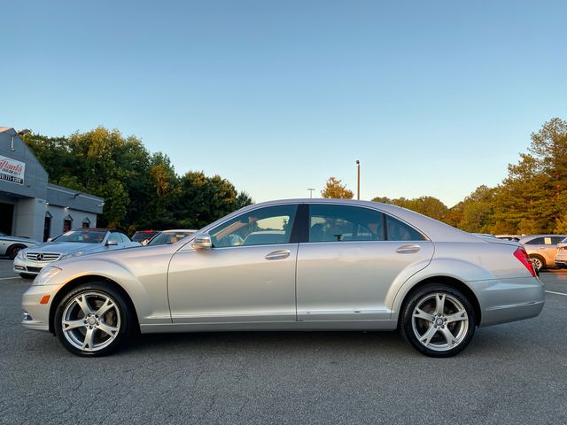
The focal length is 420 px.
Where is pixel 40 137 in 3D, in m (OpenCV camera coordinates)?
(-28.59, -8.80, 49.59)

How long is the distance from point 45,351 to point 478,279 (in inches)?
175

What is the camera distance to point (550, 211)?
46000 millimetres

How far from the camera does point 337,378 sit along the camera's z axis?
358 centimetres

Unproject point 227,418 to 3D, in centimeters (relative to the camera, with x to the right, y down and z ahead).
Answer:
(-37, 137, 280)

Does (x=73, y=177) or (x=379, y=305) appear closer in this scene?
(x=379, y=305)

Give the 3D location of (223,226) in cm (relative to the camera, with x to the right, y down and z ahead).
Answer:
(-63, 15, 447)

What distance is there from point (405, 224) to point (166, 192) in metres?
55.7

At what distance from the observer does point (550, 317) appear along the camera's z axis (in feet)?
20.9

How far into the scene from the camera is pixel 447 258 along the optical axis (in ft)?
14.0

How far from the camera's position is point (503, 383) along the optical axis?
3.49 meters

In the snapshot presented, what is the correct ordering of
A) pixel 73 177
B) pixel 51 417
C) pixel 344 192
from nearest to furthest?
pixel 51 417, pixel 344 192, pixel 73 177

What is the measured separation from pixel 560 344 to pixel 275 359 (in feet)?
10.7

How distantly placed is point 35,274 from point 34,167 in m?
20.6

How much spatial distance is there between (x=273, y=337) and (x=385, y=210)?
6.45ft

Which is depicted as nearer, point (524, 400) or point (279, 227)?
point (524, 400)

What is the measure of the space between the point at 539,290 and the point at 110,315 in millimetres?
4421

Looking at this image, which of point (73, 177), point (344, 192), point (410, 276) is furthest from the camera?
point (73, 177)

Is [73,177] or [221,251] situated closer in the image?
[221,251]

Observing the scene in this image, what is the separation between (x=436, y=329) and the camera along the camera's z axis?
4.20 metres

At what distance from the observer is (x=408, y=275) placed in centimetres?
418

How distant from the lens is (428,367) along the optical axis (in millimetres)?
3904

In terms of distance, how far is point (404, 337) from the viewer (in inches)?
166
